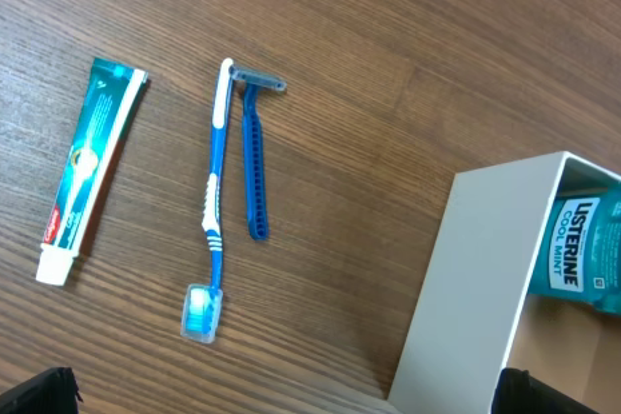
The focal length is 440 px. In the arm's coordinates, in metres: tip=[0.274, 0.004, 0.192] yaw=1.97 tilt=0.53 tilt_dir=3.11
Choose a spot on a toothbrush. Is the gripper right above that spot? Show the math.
Toothbrush: at (202, 306)
Going straight down, the gripper lands at: (215, 292)
Error right in the image ≈ -0.009 m
Error up in the image ≈ -0.008 m
Image right, in the arm's axes = (cos(yaw), sin(yaw)) = (cos(1.97), sin(1.97)) = (-0.389, 0.921)
Image up, in the arm's axes = (-sin(yaw), cos(yaw)) = (-0.921, -0.389)
Move = error right × image right + error up × image up = -0.009 × (-0.389, 0.921) + (-0.008) × (-0.921, -0.389) = (0.011, -0.005) m
Target = tip + move = (0.274, 0.004) + (0.011, -0.005) = (0.285, -0.001) m
Length of the move = √(0.011² + (-0.005)²) = 0.012 m
Lined up (within 0.02 m)? 0.012 < 0.02, so yes
